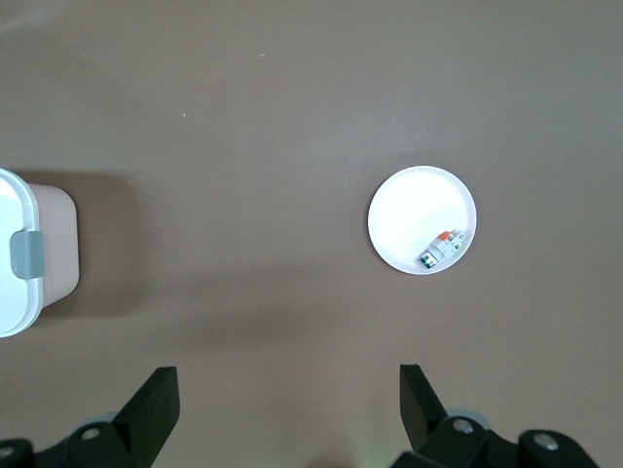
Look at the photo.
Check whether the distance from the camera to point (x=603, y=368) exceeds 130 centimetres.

No

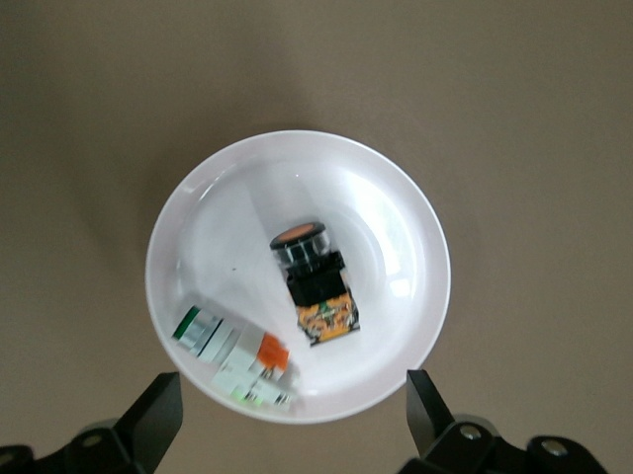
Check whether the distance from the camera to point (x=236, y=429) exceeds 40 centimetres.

No

